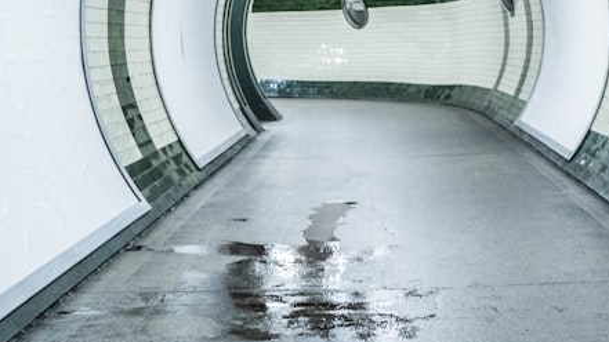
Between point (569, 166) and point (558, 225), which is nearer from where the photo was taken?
point (558, 225)

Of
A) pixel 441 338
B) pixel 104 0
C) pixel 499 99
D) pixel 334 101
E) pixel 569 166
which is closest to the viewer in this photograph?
pixel 441 338

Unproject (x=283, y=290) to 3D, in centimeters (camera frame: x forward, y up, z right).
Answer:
(508, -75, -12)

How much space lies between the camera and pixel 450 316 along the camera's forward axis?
4510mm

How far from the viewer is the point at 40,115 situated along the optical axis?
17.3 ft

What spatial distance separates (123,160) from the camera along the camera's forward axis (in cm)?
665

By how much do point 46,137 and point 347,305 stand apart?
229 centimetres

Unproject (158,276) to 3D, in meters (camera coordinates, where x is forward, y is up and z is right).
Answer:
(5.45, -0.71, -0.98)

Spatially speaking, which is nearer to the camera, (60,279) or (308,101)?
(60,279)

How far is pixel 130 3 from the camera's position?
715 centimetres

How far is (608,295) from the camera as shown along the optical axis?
4.76 meters

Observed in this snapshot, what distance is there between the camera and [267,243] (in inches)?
245

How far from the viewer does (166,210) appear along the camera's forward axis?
24.2 ft

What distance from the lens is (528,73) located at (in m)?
13.1

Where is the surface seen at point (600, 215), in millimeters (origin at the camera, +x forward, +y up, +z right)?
(6821, -393, 2604)

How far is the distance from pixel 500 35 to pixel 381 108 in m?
3.32

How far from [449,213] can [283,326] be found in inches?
116

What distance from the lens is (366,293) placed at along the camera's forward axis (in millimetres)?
4977

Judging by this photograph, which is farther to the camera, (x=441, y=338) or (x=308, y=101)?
(x=308, y=101)

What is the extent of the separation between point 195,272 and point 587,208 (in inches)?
146

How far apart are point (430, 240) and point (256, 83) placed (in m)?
9.44

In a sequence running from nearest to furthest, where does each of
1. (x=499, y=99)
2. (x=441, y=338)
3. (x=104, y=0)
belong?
(x=441, y=338)
(x=104, y=0)
(x=499, y=99)

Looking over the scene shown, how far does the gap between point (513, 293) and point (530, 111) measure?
25.4 ft
